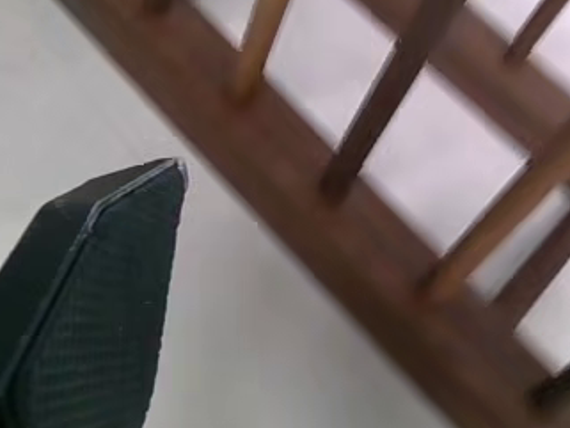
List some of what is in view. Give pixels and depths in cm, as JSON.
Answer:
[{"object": "pegs", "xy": [389, 93], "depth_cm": 16.4}]

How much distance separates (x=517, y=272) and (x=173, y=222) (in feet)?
0.457

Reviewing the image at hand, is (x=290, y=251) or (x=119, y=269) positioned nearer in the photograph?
(x=119, y=269)

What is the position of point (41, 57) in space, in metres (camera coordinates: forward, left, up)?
(0.213, 0.072, 0.047)

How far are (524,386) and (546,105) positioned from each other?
0.350ft

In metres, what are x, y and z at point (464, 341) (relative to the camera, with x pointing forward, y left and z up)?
(0.179, -0.046, -0.032)

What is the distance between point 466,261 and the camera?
172 millimetres

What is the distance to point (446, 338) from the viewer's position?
17.8cm

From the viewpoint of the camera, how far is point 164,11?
0.212m

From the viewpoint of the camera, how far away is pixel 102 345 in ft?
0.252

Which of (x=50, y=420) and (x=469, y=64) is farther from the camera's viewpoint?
(x=469, y=64)

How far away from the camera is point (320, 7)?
0.872ft

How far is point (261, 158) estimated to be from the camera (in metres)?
0.193

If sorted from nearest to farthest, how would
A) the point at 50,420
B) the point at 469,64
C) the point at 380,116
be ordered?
the point at 50,420 → the point at 380,116 → the point at 469,64

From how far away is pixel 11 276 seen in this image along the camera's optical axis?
0.072 meters

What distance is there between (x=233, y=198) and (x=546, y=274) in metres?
0.096

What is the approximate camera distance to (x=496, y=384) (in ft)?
0.574

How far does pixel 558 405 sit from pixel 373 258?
5.8cm
